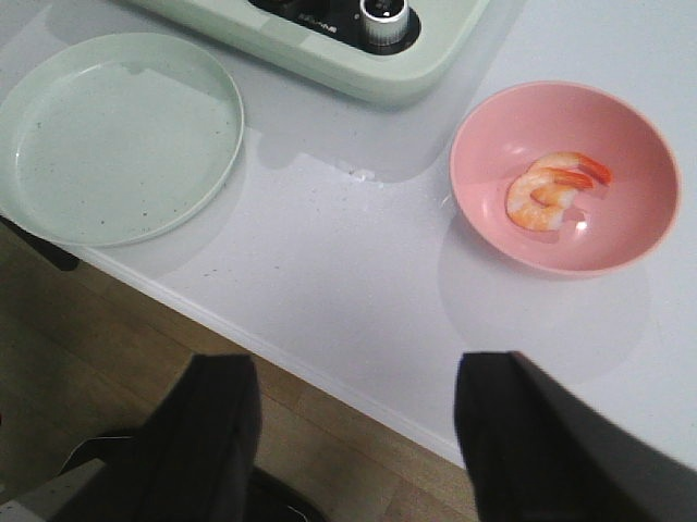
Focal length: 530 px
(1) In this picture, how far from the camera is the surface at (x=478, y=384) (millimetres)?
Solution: 100
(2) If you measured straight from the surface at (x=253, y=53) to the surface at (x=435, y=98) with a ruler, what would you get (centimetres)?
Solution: 14.4
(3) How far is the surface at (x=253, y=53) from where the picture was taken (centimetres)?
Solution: 40.9
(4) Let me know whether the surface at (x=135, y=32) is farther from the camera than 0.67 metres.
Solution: No
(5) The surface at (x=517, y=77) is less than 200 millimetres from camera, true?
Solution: No
